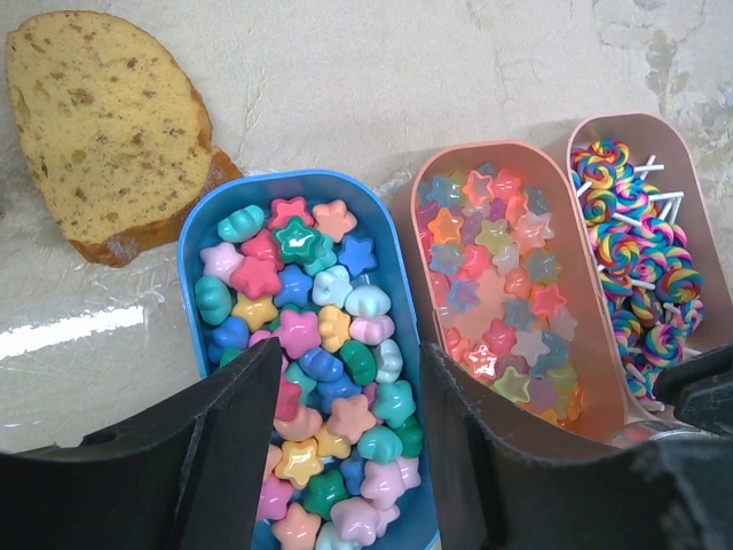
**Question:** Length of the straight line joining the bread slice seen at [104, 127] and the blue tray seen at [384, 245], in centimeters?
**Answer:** 14.4

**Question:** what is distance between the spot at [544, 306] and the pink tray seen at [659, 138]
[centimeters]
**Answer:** 13.7

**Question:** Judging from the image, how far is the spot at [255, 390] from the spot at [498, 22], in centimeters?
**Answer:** 31.1

